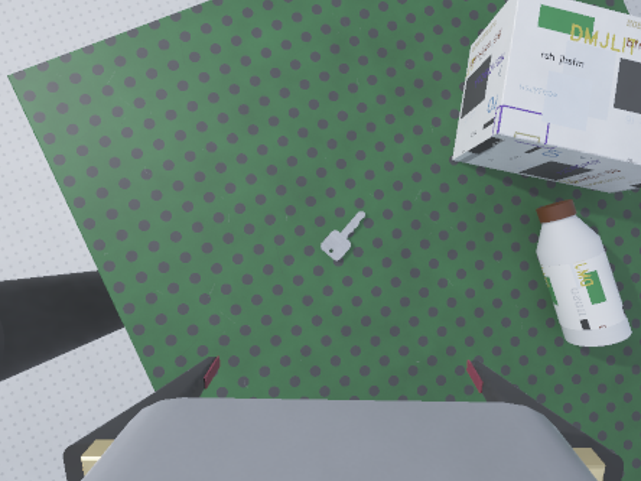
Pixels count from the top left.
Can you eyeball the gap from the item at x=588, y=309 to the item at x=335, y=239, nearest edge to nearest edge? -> 0.157 m
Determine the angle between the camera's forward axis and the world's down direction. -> 2°
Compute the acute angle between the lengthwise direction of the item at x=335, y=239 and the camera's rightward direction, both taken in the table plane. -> 49°
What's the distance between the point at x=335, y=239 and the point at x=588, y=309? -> 0.225 m
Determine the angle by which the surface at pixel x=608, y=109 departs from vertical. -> 90°
